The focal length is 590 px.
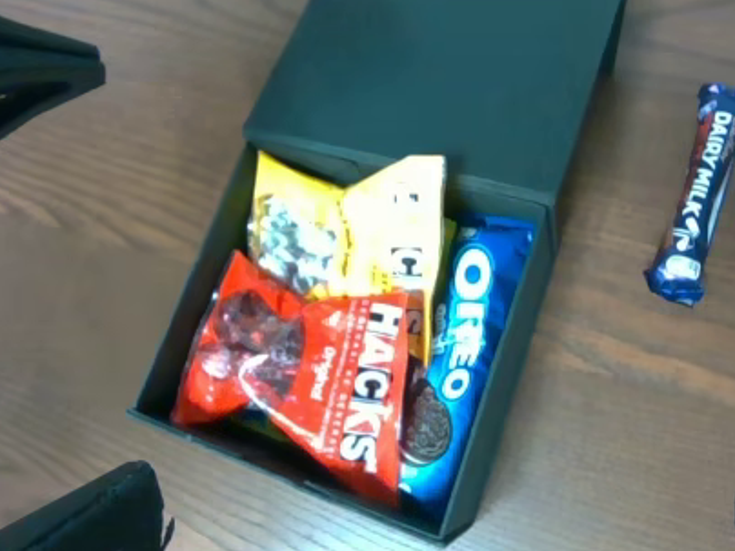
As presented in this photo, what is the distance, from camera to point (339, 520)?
1.231ft

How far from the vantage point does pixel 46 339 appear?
19.45 inches

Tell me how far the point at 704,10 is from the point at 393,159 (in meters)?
0.256

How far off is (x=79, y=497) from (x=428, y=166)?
255 millimetres

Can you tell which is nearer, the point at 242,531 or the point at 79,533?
the point at 79,533

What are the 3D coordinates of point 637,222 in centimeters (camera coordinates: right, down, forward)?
(17.5, -3.4, 36.4)

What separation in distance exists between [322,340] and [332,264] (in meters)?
0.048

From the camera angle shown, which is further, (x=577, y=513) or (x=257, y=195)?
(x=257, y=195)

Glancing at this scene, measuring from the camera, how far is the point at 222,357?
0.357 meters

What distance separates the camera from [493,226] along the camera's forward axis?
33.8 centimetres

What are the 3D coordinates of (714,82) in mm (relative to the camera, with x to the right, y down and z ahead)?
(233, -130, 372)

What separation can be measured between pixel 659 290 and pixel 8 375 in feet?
1.593

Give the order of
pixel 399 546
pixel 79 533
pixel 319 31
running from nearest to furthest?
pixel 79 533
pixel 399 546
pixel 319 31

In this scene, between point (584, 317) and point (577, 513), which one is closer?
point (577, 513)

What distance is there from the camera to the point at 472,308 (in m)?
0.323

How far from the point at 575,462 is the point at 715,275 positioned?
0.144 m

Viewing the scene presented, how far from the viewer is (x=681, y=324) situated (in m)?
0.338

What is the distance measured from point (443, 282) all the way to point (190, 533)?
0.803 ft

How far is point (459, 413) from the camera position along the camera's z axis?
31.2cm

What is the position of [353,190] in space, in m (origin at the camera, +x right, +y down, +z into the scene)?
(-0.006, -0.049, 0.342)

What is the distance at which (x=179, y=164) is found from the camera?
1.643ft

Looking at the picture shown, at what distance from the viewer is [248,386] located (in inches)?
13.62

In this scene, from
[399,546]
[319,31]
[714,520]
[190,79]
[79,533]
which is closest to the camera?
[79,533]
